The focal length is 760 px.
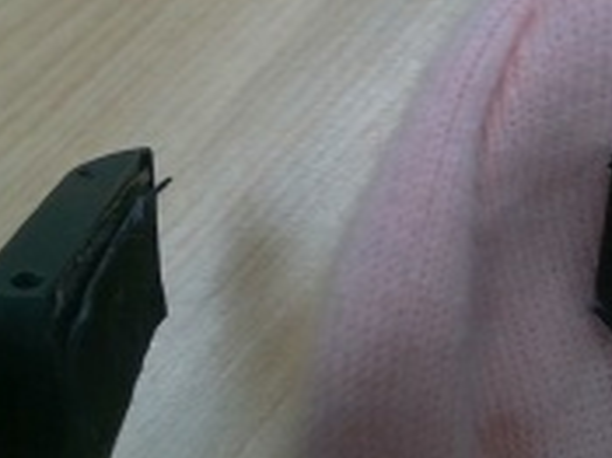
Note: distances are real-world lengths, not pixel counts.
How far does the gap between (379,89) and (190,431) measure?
0.069 meters

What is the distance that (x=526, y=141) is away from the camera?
131mm

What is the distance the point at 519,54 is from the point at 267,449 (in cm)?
8.1

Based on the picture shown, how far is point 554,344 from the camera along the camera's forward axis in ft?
0.401

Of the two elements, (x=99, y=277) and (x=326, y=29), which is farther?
(x=326, y=29)

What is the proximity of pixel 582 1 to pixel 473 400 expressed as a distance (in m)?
0.071

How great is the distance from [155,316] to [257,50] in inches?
2.00

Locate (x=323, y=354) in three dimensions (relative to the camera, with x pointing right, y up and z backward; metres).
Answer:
(0.003, -0.021, -0.132)

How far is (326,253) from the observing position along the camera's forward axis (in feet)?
0.439

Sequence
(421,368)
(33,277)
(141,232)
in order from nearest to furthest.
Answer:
(33,277)
(141,232)
(421,368)

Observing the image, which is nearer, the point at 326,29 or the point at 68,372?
the point at 68,372

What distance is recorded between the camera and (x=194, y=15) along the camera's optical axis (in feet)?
0.457

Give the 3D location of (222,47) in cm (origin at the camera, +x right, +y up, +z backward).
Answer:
(-1.6, 3.4, -13.8)

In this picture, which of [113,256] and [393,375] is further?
[393,375]

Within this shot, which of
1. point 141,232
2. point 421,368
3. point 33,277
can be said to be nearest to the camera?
point 33,277

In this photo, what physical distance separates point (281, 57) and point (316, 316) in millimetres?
47

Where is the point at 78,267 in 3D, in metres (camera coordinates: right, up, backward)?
(-0.023, -0.004, -0.076)

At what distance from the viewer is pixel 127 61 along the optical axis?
140 mm

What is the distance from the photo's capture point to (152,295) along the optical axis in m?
0.112

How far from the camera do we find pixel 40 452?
0.241 ft

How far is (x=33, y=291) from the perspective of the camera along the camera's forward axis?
0.068 meters

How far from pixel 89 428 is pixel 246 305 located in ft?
0.194

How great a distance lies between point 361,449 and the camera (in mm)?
128
